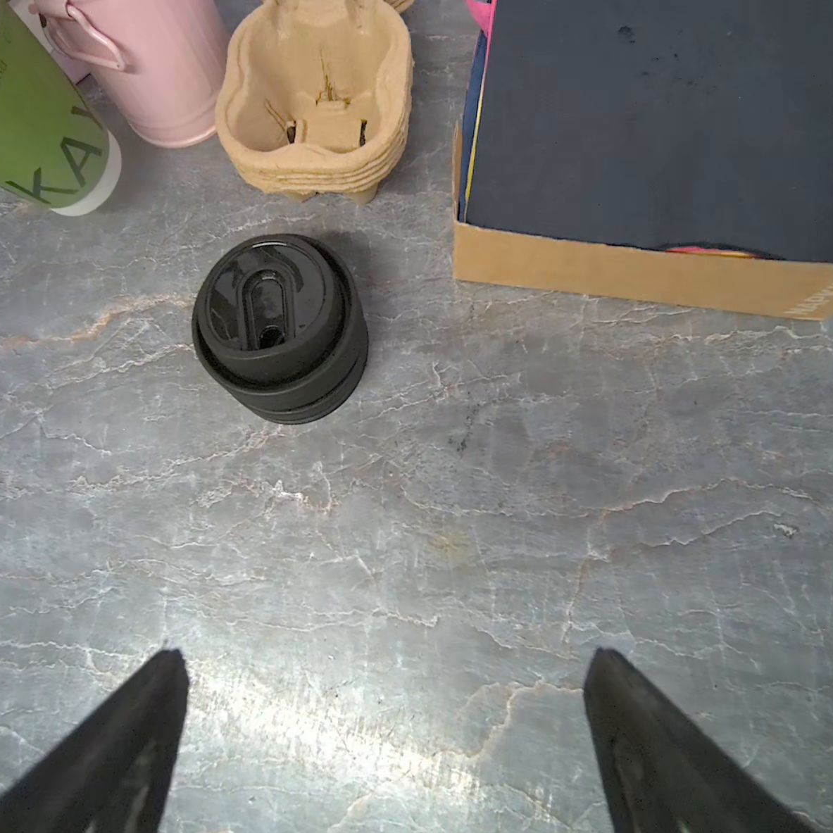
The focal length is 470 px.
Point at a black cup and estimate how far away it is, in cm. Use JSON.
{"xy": [276, 327], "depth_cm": 23.9}
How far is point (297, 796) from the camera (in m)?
0.242
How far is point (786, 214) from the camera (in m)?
0.220
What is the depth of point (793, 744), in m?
0.223
